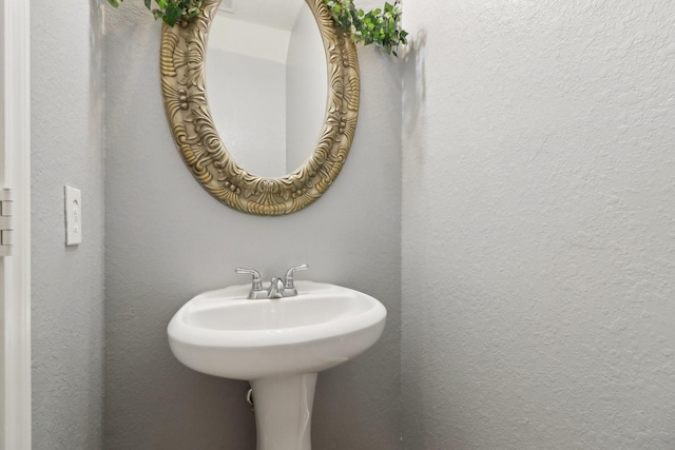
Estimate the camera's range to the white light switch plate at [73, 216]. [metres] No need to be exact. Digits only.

0.90

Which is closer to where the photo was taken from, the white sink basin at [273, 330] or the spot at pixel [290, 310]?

white sink basin at [273, 330]

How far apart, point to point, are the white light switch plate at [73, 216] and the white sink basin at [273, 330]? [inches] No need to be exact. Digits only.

20

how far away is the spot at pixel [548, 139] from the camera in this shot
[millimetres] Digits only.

944

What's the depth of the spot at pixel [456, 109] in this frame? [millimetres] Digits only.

1220

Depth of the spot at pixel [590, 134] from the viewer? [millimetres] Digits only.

864

